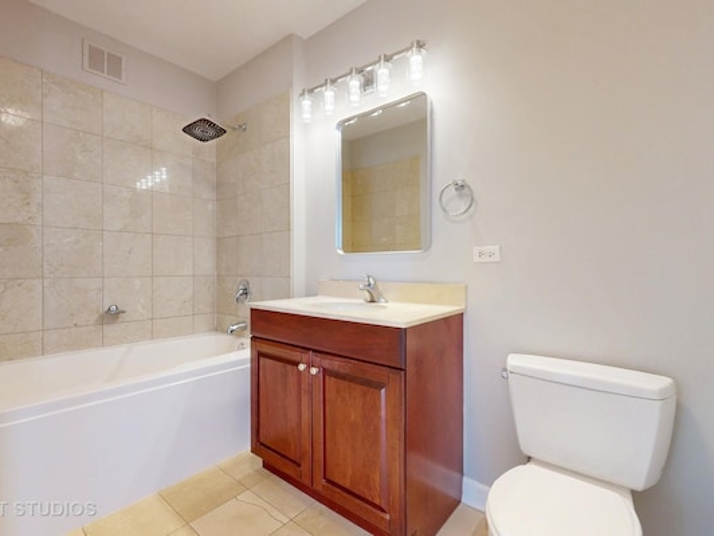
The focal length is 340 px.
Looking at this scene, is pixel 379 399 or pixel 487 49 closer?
pixel 379 399

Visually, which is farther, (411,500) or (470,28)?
(470,28)

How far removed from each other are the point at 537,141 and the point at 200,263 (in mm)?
2391

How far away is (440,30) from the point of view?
5.50 feet

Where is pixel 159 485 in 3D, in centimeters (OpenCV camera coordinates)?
(-95, 103, 158)

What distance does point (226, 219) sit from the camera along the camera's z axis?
8.83 feet

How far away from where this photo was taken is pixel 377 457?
129cm

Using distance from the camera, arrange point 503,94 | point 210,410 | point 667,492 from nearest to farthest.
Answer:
point 667,492 → point 503,94 → point 210,410

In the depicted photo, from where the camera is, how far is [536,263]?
144 centimetres

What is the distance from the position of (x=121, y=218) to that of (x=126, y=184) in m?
0.24

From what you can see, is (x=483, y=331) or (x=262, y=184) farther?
(x=262, y=184)

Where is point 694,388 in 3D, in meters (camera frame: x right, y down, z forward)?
(1.07, 0.38, 1.18)

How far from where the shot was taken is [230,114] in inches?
104

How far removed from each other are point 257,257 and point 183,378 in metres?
1.00

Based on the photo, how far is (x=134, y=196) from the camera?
2.31 meters

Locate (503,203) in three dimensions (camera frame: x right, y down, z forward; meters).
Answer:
(0.62, -0.27, 1.51)

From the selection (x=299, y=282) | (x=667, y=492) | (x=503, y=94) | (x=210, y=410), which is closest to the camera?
(x=667, y=492)

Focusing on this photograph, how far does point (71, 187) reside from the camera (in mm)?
2029

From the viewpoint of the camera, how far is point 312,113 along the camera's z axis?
7.18 feet

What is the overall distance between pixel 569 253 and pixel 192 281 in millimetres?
2466

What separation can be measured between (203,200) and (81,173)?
808mm

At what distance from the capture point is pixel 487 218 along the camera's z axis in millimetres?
1552

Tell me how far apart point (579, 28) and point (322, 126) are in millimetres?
1316
